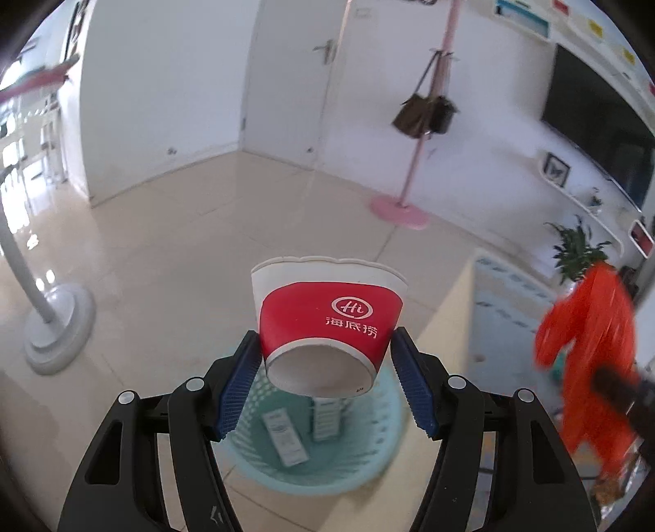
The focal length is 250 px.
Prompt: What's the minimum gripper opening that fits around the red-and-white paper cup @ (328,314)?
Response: The breadth of the red-and-white paper cup @ (328,314) is about 6.2 centimeters.

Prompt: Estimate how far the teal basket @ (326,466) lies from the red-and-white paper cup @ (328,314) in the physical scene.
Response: The real-world distance between the red-and-white paper cup @ (328,314) and the teal basket @ (326,466) is approximately 43.0 centimeters.

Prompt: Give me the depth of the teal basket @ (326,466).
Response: Looking through the camera, the teal basket @ (326,466) is about 36.7 centimeters away.

